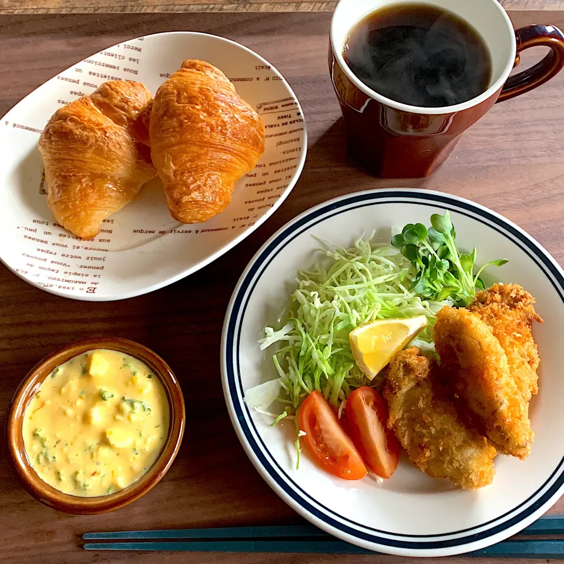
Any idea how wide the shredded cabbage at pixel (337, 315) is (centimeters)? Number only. 8.0
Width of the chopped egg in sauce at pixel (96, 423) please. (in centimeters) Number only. 8.8
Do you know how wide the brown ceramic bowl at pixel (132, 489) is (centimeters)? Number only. 10.5
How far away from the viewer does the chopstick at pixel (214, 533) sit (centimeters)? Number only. 47.4
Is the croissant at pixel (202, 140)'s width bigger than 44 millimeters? yes
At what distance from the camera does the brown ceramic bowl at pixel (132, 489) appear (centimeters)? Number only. 45.4
